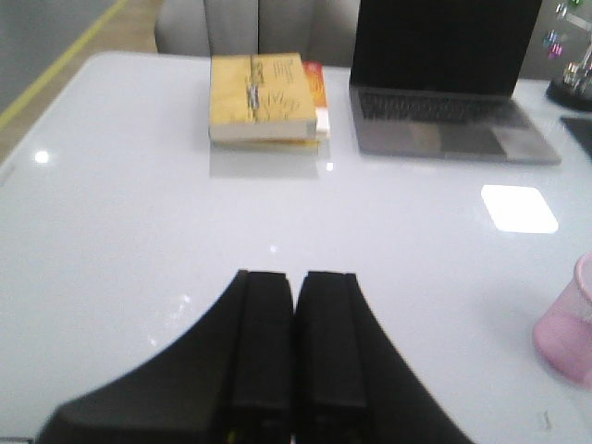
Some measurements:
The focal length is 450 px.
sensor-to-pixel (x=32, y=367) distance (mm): 386
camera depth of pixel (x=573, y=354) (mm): 399
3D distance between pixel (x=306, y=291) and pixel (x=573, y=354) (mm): 395
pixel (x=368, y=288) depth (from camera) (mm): 477
